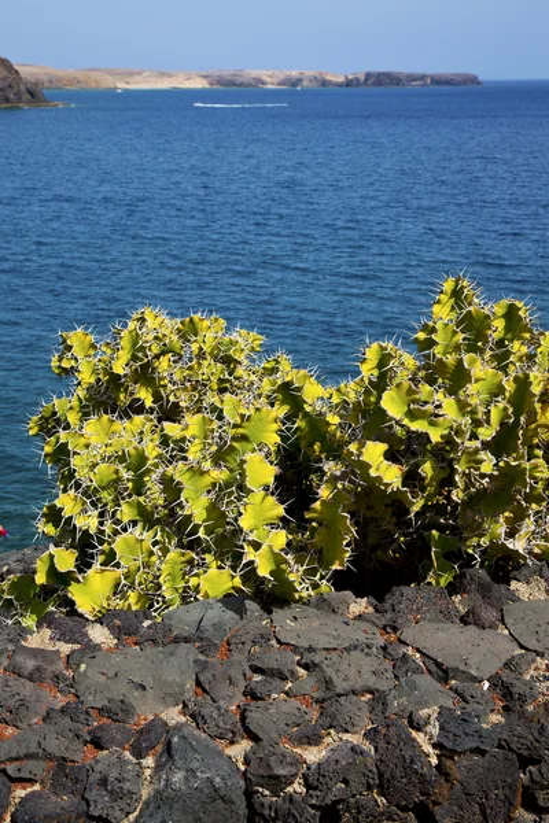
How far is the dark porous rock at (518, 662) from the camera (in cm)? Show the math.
Endpoints: (531, 653), (512, 672)
True size ≈ 13.7 cm
Size in the image = √((531 - 512)² + (672 - 653)²) = 27 px
Focal length ≈ 1000 px
Depth = focal length · true size / size in the image = 1000 · 13.7 / 27 = 507.4 cm
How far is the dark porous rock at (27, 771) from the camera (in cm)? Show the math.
Endpoints: (1, 769), (47, 769)
True size ≈ 19.4 cm
Size in the image = 47 - 1 = 46 px
Depth = focal length · true size / size in the image = 1000 · 19.4 / 46 = 421.7 cm
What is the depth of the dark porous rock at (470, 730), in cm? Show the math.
Endpoints: (436, 739), (497, 739)
True size ≈ 27.2 cm
Size in the image = 497 - 436 = 61 px
Depth = focal length · true size / size in the image = 1000 · 27.2 / 61 = 445.9 cm
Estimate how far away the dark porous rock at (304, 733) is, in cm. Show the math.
Endpoints: (288, 736), (325, 734)
True size ≈ 16.2 cm
Size in the image = √((325 - 288)² + (736 - 734)²) = 37 px
Depth = focal length · true size / size in the image = 1000 · 16.2 / 37 = 437.8 cm
